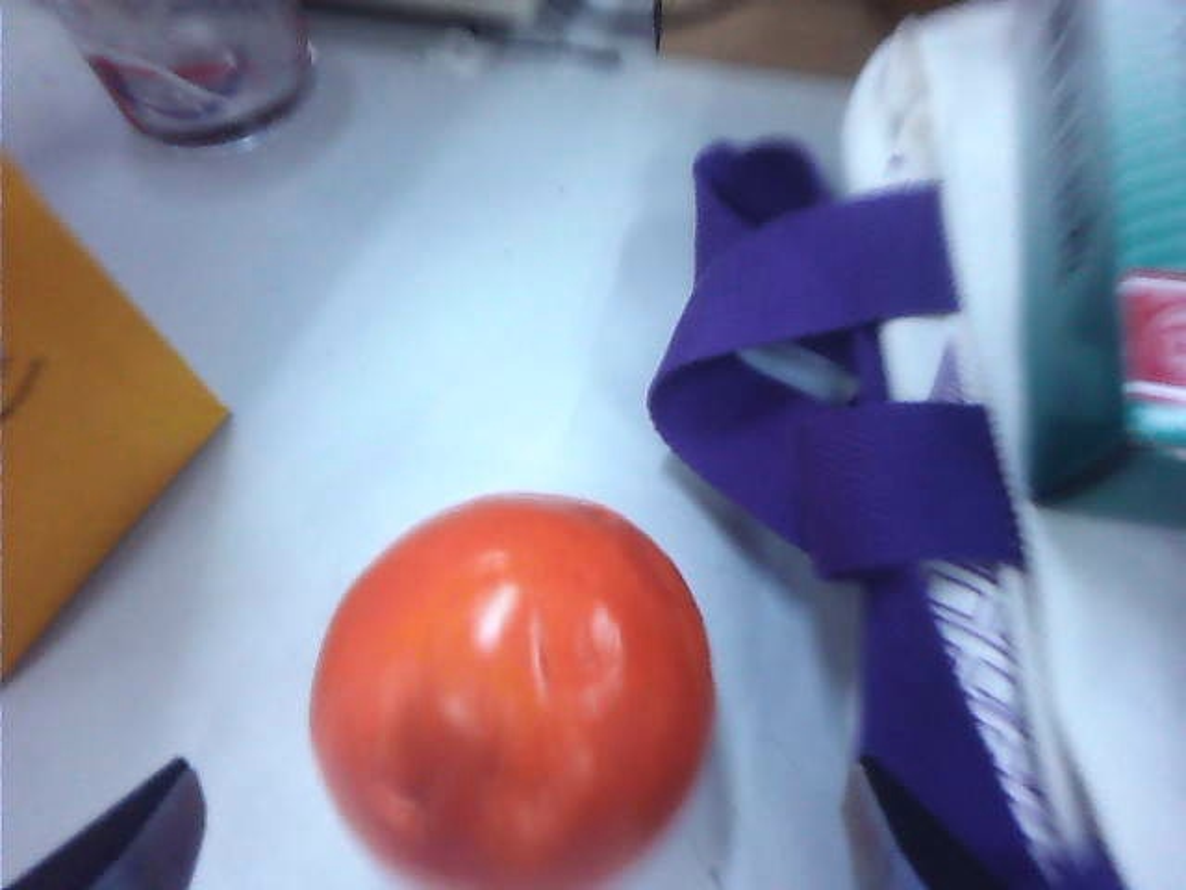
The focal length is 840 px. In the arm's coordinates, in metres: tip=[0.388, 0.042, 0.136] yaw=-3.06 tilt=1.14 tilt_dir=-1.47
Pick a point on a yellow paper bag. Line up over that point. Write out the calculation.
Yellow paper bag: at (108, 412)
Spot straight below the gripper: (563, 842)
Error right in the image ~ -0.117 m
Error up in the image ~ 0.095 m
Image right, in the arm's axes = (cos(yaw), sin(yaw)) = (cos(-3.06), sin(-3.06)) = (-0.997, -0.082)
Image up, in the arm's axes = (-sin(yaw), cos(yaw)) = (0.082, -0.997)
Move = error right * image right + error up * image up = -0.117 * (-0.997, -0.082) + 0.095 * (0.082, -0.997) = (0.124, -0.085) m
Goal = tip + move = (0.388, 0.042) + (0.124, -0.085) = (0.512, -0.043) m
Length of the move = sqrt(0.124**2 + (-0.085)**2) = 0.150 m
Lined up already (within 0.02 m)? 0.150 >= 0.02, so no
